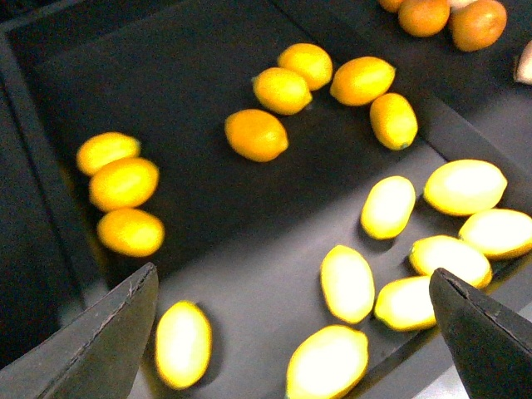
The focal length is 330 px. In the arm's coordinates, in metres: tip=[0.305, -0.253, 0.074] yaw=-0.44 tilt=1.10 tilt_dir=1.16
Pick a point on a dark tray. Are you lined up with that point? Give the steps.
Dark tray: pixel (246, 229)
Where the gripper would land if lowered vertically: (285, 375)
Error right in the picture ≈ -0.048 m
Error up in the picture ≈ 0.173 m
Picture right, in the arm's axes = (cos(yaw), sin(yaw)) = (cos(-0.44), sin(-0.44)) = (0.905, -0.426)
Picture up, in the arm's axes = (-sin(yaw), cos(yaw)) = (0.426, 0.905)
Move = error right × picture right + error up × picture up = -0.048 × (0.905, -0.426) + 0.173 × (0.426, 0.905) = (0.030, 0.177) m
Target = tip + move = (0.305, -0.253) + (0.030, 0.177) = (0.335, -0.076) m
Length of the move = √(0.030² + 0.177²) = 0.180 m
Lined up (within 0.02 m)? 0.180 ≥ 0.02, so no
